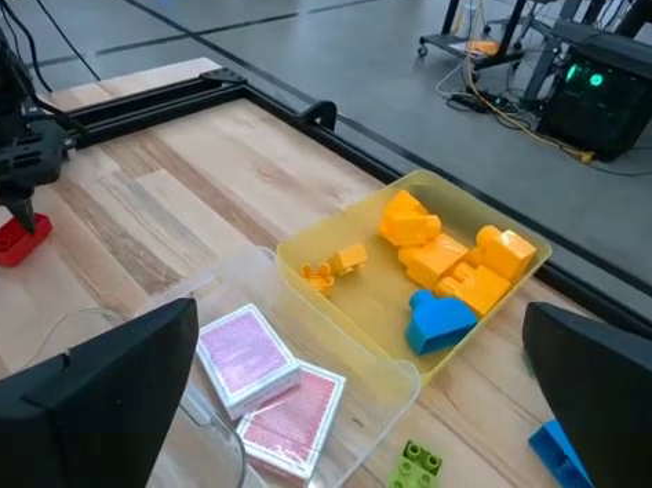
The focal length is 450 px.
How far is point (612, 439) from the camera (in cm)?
7.9
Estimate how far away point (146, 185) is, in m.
0.586
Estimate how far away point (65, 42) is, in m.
2.982
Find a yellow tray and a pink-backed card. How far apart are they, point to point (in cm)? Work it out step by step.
Yellow tray: at (365, 306), depth ≈ 48.2 cm
Pink-backed card: at (286, 428), depth ≈ 35.2 cm
Offset across the image ≈ 10.8 cm
Depth offset = 48.2 − 35.2 = 13.0 cm
Straight-line distance = √(offset across the image² + depth offset²) = √(10.8² + 13.0²) = 16.9 cm
